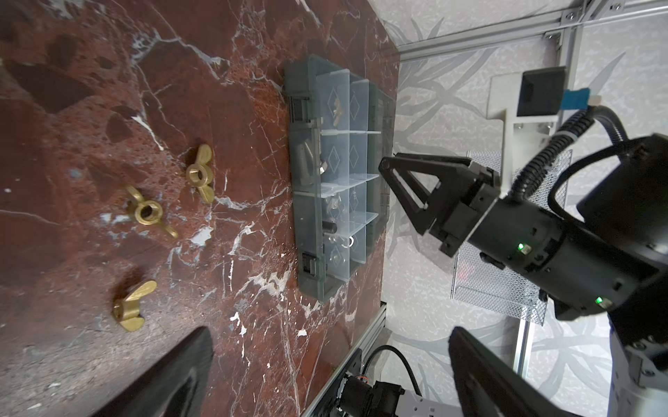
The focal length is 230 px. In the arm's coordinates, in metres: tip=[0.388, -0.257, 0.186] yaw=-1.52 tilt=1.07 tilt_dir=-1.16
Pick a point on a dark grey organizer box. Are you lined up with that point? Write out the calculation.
Dark grey organizer box: pixel (342, 119)
Going straight down, the gripper lands at: (140, 260)
Gap right in the picture ~ 0.221 m
Gap up in the picture ~ 0.127 m
Picture right, in the arm's axes = (cos(yaw), sin(yaw)) = (cos(-1.52), sin(-1.52)) = (0.051, -0.999)
Picture up, in the arm's axes = (-sin(yaw), cos(yaw)) = (0.999, 0.051)
Move = gap right * picture right + gap up * picture up = 0.221 * (0.051, -0.999) + 0.127 * (0.999, 0.051) = (0.138, -0.214) m
Target = tip + move = (0.388, -0.257) + (0.138, -0.214) = (0.526, -0.471) m
Distance to move = sqrt(0.138**2 + (-0.214)**2) = 0.255 m
Lined up (within 0.02 m)? 0.255 >= 0.02, so no
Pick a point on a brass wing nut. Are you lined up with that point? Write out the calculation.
Brass wing nut: pixel (126, 306)
Going straight down, the gripper lands at: (140, 260)
Gap right in the picture ~ -0.015 m
Gap up in the picture ~ -0.024 m
Picture right, in the arm's axes = (cos(yaw), sin(yaw)) = (cos(-1.52), sin(-1.52)) = (0.051, -0.999)
Picture up, in the arm's axes = (-sin(yaw), cos(yaw)) = (0.999, 0.051)
Move = gap right * picture right + gap up * picture up = -0.015 * (0.051, -0.999) + (-0.024) * (0.999, 0.051) = (-0.025, 0.014) m
Target = tip + move = (0.388, -0.257) + (-0.025, 0.014) = (0.363, -0.243) m
Distance to move = sqrt((-0.025)**2 + 0.014**2) = 0.029 m
Lined up (within 0.02 m)? 0.029 >= 0.02, so no
